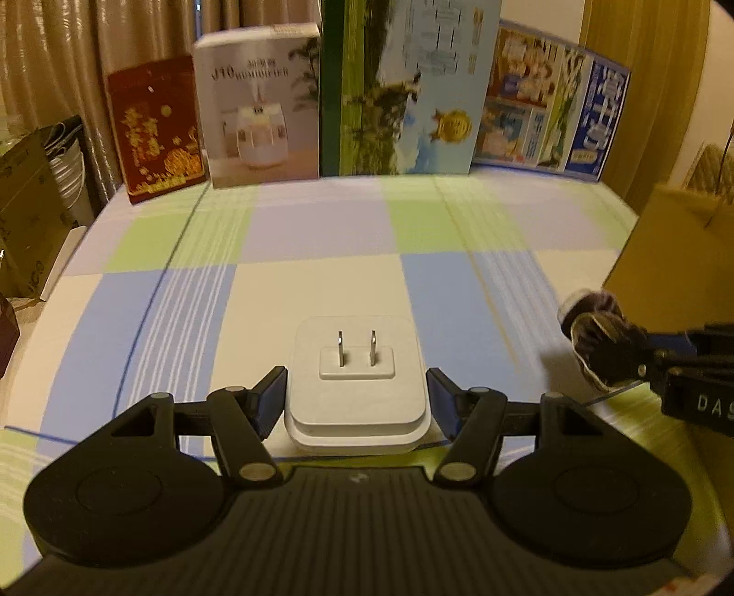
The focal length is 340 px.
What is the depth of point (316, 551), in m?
0.041
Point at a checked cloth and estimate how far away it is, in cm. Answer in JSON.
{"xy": [321, 243], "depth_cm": 31.1}
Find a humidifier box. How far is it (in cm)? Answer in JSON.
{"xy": [262, 106], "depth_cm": 31.7}
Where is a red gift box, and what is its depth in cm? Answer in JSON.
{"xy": [154, 129], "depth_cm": 30.6}
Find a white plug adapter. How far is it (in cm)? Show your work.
Position in the image: (357, 383)
Edges: (289, 378), (425, 386)
Apparent size = √((425 − 289)² + (386 − 378)²) = 136 px
True size ≈ 5.2 cm
Depth = focal length × true size / apparent size = 340 × 5.2 / 136 = 13.0 cm
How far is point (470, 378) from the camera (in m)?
0.219
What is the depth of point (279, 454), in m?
0.175
